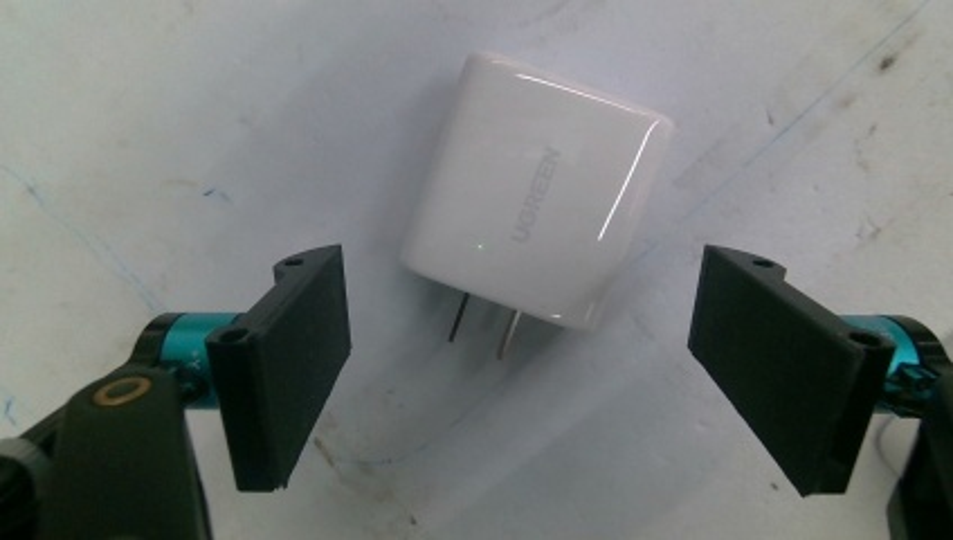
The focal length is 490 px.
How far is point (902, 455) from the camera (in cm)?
12.1
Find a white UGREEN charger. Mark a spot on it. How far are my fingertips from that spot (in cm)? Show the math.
Where the fingertips would meet: at (518, 302), depth ≈ 11.4 cm
White UGREEN charger: at (551, 151), depth ≈ 10.0 cm
Forward = object depth - fingertip depth = 10.0 - 11.4 = -1.4 cm
Right of the fingertips ≈ 0.6 cm
Down from the fingertips ≈ -3.2 cm
Straight-line distance = √(forward² + right² + down²) = √((-1.4)² + 0.6² + (-3.2)²) = 3.5 cm
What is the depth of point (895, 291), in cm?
12.7
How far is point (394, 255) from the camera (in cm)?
12.9
